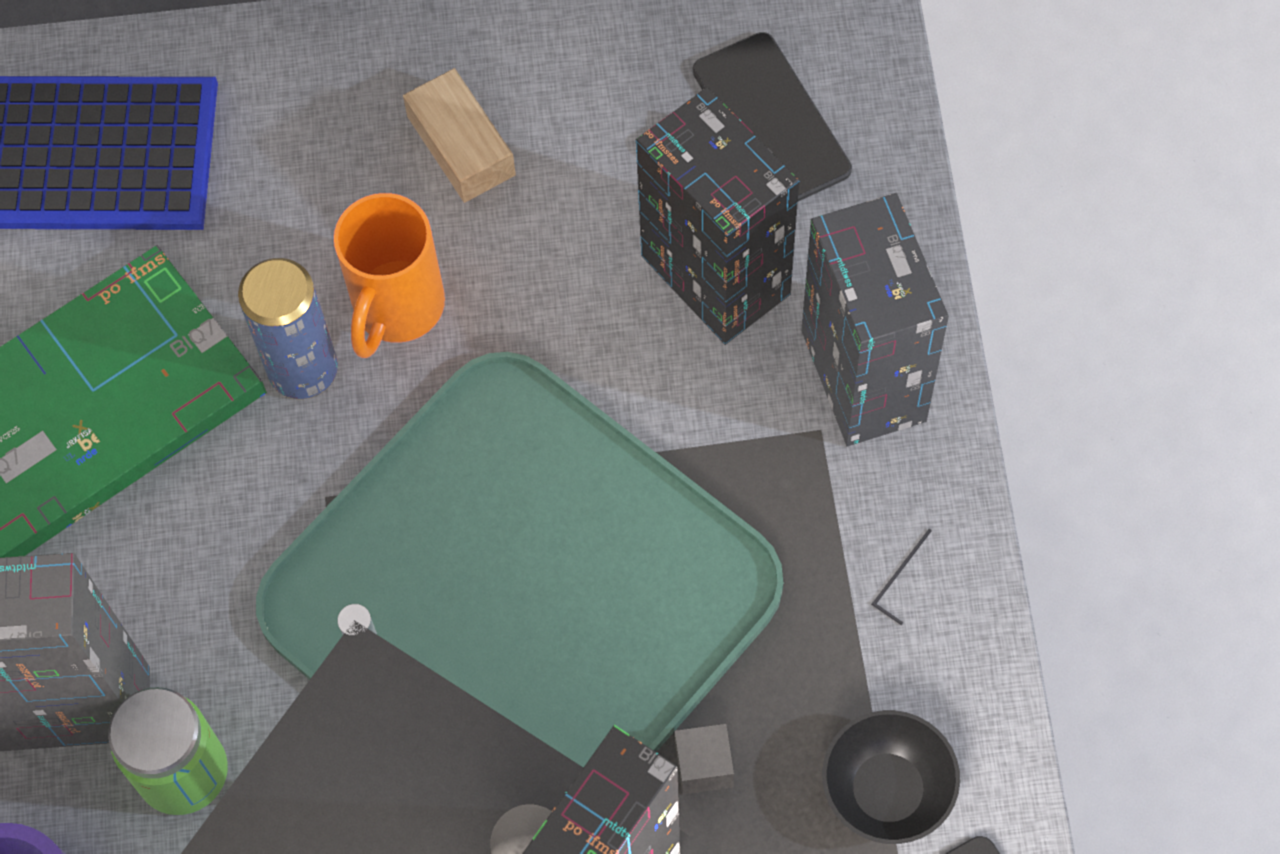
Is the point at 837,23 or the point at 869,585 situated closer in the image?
the point at 869,585

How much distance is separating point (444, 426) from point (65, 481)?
27.6cm

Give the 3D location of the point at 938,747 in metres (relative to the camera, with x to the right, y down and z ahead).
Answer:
(0.205, 0.220, 1.703)

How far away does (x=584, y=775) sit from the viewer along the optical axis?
112.7 centimetres

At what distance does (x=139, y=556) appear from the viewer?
1.797m

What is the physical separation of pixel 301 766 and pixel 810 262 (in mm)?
604

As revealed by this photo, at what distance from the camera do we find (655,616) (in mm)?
1766

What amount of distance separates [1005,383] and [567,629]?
3.169 feet

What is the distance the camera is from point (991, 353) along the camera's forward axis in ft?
8.594

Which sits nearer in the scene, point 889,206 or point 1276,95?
point 889,206

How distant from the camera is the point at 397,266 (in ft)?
6.171

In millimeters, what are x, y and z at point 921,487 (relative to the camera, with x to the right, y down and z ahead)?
(204, 44, 1804)

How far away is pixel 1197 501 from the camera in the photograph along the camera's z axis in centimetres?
254.8

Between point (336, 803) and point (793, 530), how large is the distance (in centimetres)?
57.8

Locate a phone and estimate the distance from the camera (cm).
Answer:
(775,109), 192.3 cm

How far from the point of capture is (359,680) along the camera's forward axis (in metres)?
1.322

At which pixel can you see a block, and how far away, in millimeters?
(459,135), 1889 millimeters

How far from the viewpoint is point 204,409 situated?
1817 mm

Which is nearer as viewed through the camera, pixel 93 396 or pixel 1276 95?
pixel 93 396
